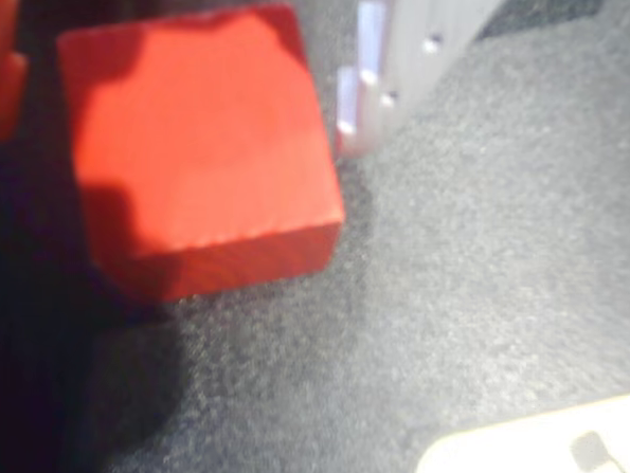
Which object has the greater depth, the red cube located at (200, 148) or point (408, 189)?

Point (408, 189)

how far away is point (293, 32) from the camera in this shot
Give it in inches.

3.3 in

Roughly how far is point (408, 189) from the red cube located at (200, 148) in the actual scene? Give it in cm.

3.6 cm

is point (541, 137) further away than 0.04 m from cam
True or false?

True

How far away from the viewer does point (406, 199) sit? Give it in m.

0.101 m

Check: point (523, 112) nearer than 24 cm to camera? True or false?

True

